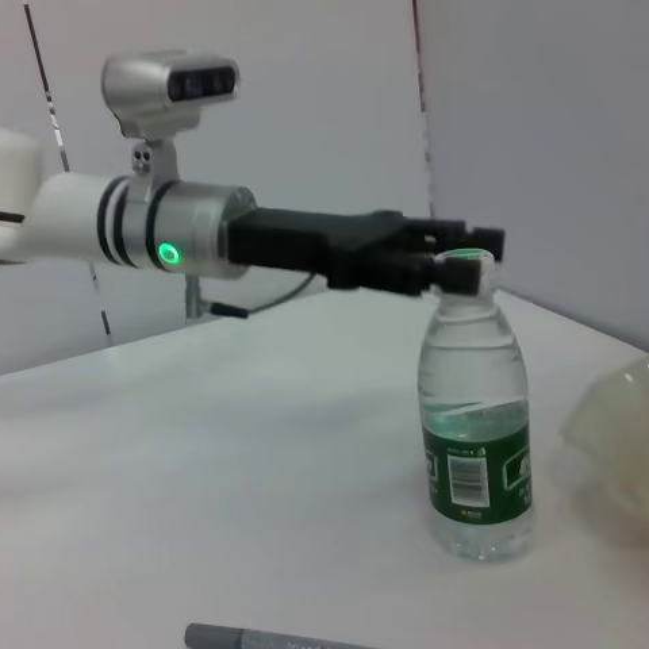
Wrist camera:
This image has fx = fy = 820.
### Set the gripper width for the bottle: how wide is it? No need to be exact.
About 6 cm.

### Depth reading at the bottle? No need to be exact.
About 44 cm.

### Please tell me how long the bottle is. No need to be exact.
About 18 cm.

